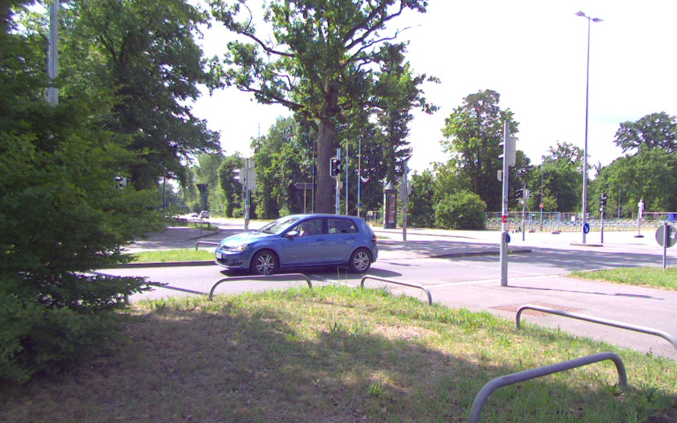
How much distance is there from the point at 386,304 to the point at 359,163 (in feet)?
218

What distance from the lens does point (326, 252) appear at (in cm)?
1216

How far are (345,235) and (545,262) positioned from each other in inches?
270

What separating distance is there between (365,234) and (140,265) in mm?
5590

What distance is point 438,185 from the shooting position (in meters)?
59.0

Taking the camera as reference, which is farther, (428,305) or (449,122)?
(449,122)

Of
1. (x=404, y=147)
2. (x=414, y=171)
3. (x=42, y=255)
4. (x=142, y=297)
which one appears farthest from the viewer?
(x=404, y=147)

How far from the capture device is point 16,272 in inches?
142

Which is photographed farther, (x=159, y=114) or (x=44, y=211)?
(x=159, y=114)

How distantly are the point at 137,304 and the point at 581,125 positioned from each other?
27374 millimetres

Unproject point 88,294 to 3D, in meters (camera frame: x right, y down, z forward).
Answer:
(-2.03, 0.65, 3.97)

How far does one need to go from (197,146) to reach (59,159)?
31317 mm

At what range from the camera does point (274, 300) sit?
722 centimetres

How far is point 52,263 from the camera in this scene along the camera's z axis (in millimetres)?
3853

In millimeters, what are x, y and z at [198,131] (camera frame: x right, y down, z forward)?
(-9315, -5124, 32802)

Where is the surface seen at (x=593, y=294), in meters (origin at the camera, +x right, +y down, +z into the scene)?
(4.62, 1.45, 9.02)

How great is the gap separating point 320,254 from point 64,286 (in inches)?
331

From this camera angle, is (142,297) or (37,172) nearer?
(37,172)

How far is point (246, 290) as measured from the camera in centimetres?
816

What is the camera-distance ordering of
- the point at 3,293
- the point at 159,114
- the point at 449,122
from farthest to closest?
the point at 449,122, the point at 159,114, the point at 3,293

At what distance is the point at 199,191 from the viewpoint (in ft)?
108

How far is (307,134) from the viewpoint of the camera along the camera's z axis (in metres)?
80.1

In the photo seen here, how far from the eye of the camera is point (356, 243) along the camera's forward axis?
1260 centimetres
